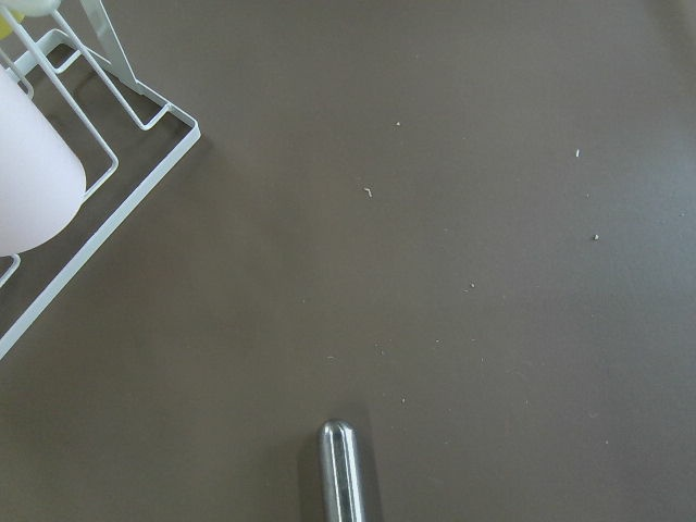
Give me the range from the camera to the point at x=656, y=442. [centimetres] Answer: 34.7 centimetres
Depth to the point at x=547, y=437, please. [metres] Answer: 0.339 metres
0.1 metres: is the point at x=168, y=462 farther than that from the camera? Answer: yes
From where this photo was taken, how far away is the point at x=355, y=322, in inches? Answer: 13.6 inches
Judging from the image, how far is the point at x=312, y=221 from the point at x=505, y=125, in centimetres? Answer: 17.7 centimetres
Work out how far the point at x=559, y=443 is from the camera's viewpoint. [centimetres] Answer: 33.9 centimetres
